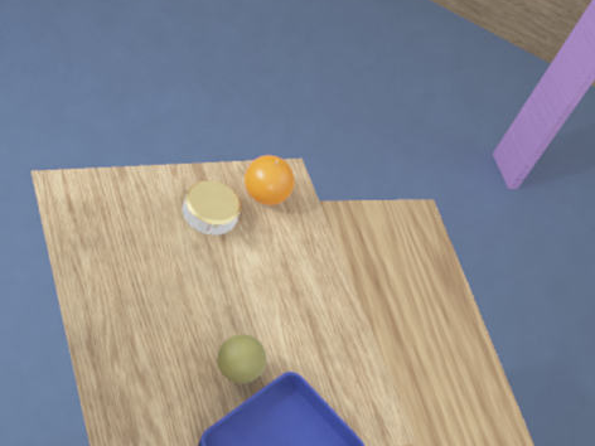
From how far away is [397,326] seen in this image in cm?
141.7

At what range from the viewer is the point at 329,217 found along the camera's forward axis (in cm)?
151.9

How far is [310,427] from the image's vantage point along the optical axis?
4.140 ft

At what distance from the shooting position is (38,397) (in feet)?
7.227

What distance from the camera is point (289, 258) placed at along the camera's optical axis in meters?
1.440

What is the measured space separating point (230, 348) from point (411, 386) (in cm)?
29.1

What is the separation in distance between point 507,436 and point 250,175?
21.79 inches

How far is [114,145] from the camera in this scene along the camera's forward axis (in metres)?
2.755

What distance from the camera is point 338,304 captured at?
1.411 metres

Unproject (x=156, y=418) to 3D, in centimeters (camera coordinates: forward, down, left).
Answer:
(121.1, 25.4, 18.2)

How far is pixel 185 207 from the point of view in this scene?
1.413 m

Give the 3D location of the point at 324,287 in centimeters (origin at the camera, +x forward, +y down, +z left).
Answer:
(142.3, 9.9, -4.1)

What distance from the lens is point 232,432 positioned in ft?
4.019

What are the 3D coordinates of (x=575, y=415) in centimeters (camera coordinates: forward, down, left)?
(261.2, 54.9, -79.3)
